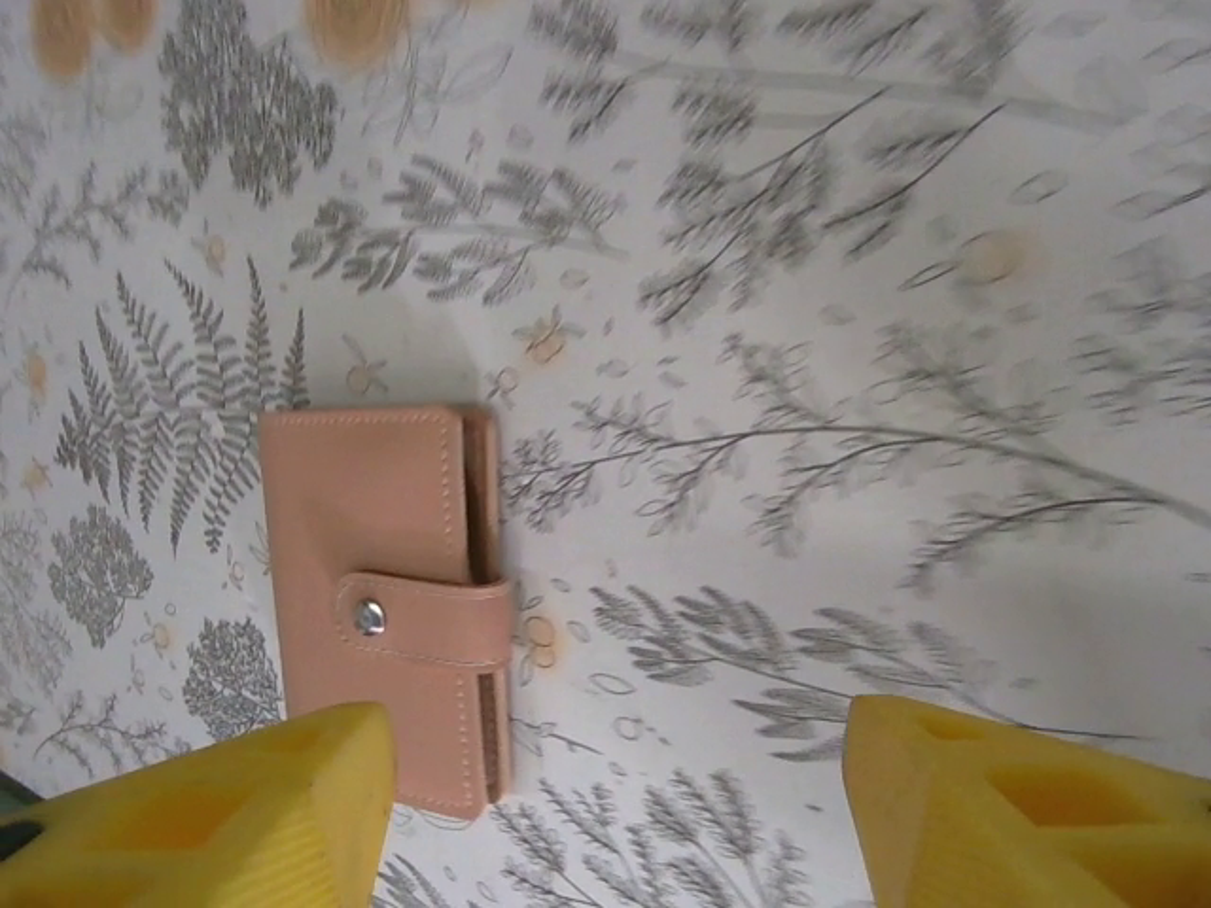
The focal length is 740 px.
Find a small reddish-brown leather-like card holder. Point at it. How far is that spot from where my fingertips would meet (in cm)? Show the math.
Where the fingertips would meet: at (620, 734), depth ≈ 9.3 cm
Small reddish-brown leather-like card holder: at (392, 600), depth ≈ 18.3 cm
Ahead = object depth - fingertip depth = 18.3 - 9.3 = 9.0 cm
Right of the fingertips ≈ -5.5 cm
Down from the fingertips ≈ 0.1 cm
Distance = sqrt(ahead^2 + right^2 + down^2) = sqrt(9.0^2 + (-5.5)^2 + 0.1^2) = 10.5 cm
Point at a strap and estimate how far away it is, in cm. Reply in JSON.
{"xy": [451, 625], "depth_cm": 17.7}
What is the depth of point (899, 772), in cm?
7.8
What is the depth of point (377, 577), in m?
0.18
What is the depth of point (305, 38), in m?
0.21
